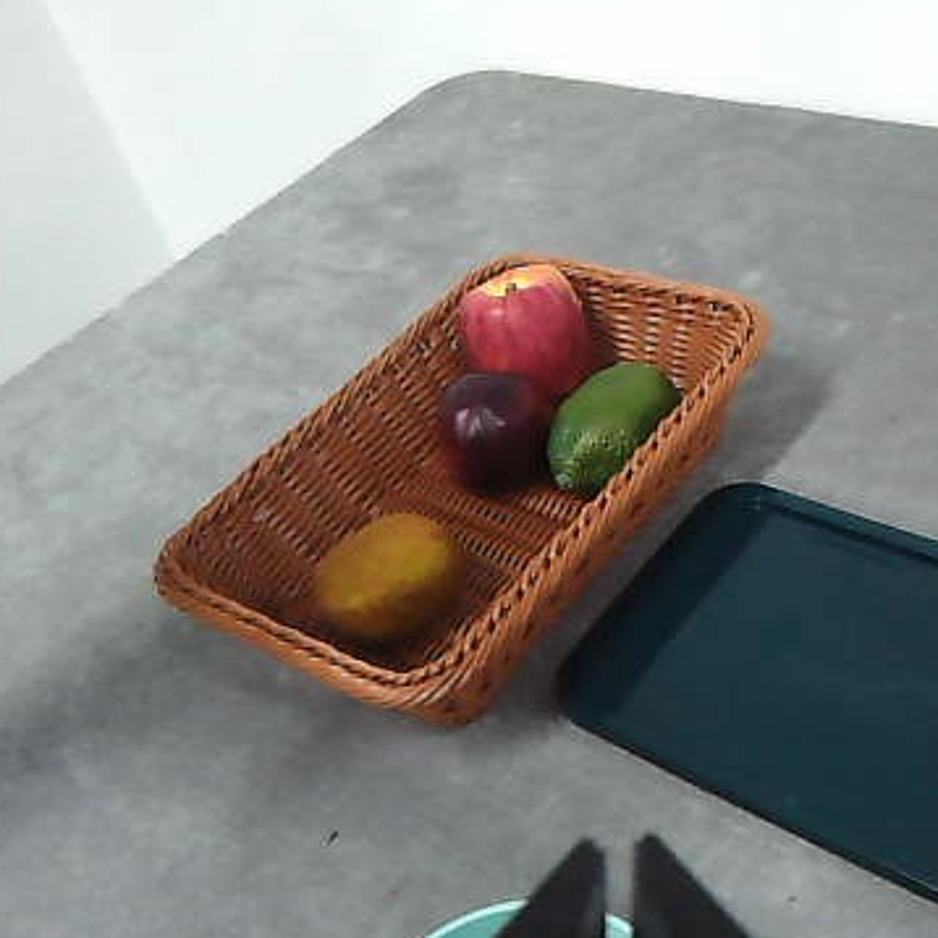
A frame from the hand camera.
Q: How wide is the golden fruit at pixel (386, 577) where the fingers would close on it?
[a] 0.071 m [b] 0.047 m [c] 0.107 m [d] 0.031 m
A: a
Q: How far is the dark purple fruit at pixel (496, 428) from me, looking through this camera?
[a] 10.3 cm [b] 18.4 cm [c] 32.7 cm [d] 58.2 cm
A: d
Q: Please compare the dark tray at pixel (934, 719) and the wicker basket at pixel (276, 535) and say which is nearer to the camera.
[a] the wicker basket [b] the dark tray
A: b
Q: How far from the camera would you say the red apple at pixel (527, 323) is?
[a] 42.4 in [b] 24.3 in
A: b
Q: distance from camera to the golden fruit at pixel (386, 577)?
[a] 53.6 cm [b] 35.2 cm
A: a
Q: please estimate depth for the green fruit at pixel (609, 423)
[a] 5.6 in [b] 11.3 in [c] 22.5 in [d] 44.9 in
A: c
